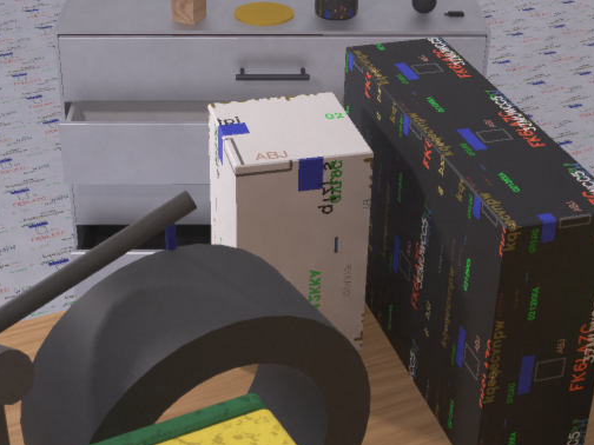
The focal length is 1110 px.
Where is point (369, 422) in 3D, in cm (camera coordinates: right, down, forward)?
(3.7, 10.2, 56.9)

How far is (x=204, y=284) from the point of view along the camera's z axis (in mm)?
357

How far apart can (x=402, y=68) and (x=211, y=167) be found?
0.118 metres

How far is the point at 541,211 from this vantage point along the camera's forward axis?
1.553ft

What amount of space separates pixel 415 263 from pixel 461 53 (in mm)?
1332

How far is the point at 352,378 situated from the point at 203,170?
1.505 m

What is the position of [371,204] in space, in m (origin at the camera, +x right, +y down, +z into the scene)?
(0.042, -0.010, 0.621)

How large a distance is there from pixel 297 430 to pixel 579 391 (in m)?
0.182

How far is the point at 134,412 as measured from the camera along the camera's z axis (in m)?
0.335

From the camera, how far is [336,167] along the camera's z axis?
0.553m

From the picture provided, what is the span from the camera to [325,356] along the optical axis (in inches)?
14.51

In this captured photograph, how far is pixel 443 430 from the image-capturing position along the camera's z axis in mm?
563

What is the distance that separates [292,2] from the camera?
1.943 m

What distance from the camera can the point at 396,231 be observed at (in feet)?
1.931

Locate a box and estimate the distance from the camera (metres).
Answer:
(296,197), 0.556 metres
